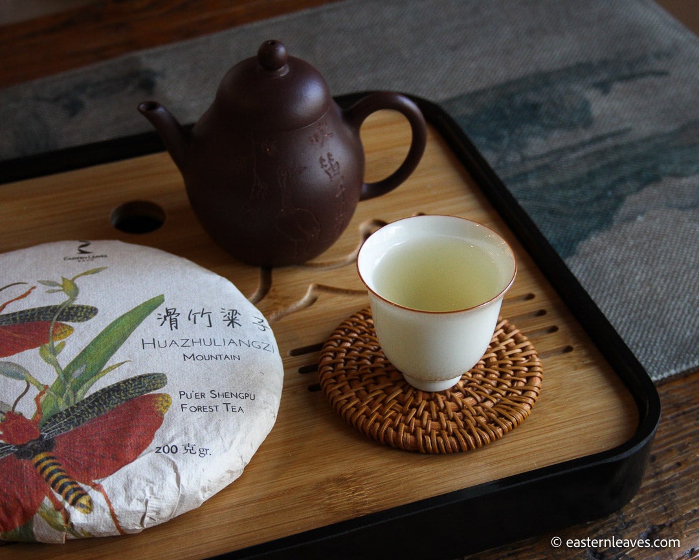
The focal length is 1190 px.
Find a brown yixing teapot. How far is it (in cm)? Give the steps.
Position in the image: (279, 158)
Opposite edges: (178, 166), (424, 146)
Size in the image = sqrt((424 - 178)^2 + (166 - 146)^2) = 247 px
True size ≈ 11.5 cm
Depth = focal length * true size / size in the image = 1190 * 11.5 / 247 = 55.4 cm
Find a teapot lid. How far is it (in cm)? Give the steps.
Position in the image: (273, 91)
Opposite edges: (219, 88), (329, 93)
Size in the image = sqrt((329 - 219)^2 + (93 - 88)^2) = 110 px
True size ≈ 5.0 cm
Depth = focal length * true size / size in the image = 1190 * 5.0 / 110 = 54.1 cm
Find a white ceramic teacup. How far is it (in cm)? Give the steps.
Position in the image: (435, 294)
Opposite edges: (431, 389), (439, 216)
Size in the image = sqrt((439 - 431)^2 + (389 - 216)^2) = 173 px
True size ≈ 7.4 cm
Depth = focal length * true size / size in the image = 1190 * 7.4 / 173 = 50.9 cm
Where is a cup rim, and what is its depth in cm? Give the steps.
Position in the image: (448, 311)
Opposite edges: (356, 269), (517, 268)
Size in the image = sqrt((517 - 356)^2 + (269 - 268)^2) = 161 px
True size ≈ 6.5 cm
Depth = focal length * true size / size in the image = 1190 * 6.5 / 161 = 48.0 cm
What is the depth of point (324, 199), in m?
0.562
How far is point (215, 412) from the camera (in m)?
0.497
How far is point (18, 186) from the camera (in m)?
0.654
